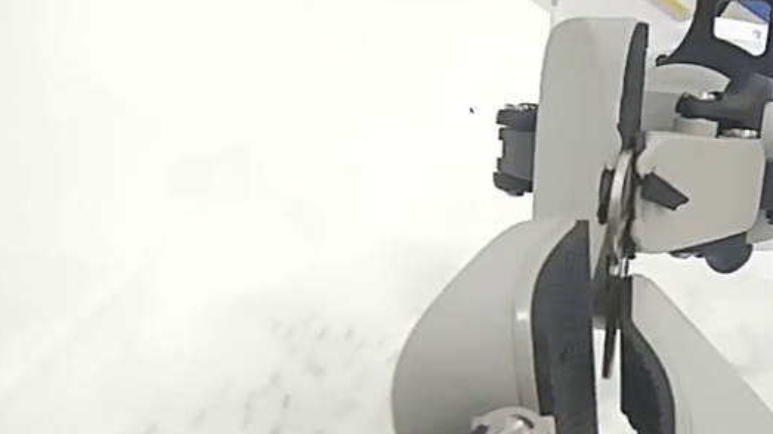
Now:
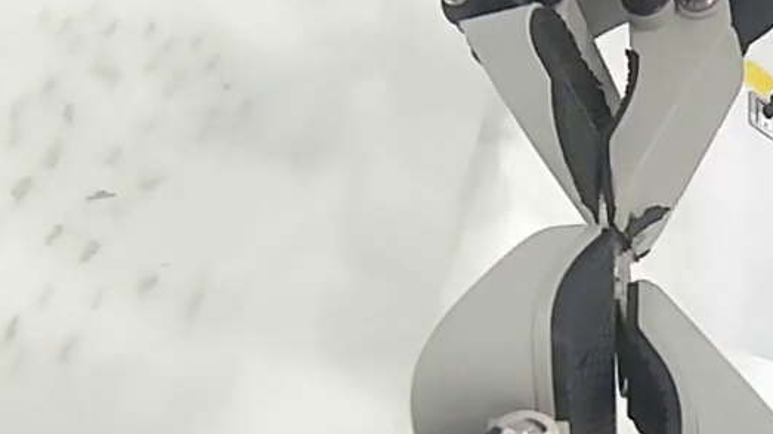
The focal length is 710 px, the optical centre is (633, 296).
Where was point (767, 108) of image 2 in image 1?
out of view
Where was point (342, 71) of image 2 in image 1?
hidden
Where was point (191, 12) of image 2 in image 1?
[377, 319]
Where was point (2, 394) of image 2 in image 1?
out of view
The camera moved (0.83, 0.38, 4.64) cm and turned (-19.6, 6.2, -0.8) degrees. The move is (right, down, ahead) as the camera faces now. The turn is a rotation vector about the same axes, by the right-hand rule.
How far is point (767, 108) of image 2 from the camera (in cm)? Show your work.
Match in image 1: out of view, so can't triangulate
Depth ≈ 189.4 cm
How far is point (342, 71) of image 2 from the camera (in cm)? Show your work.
Match in image 1: hidden, so can't triangulate
Depth ≈ 28.0 cm
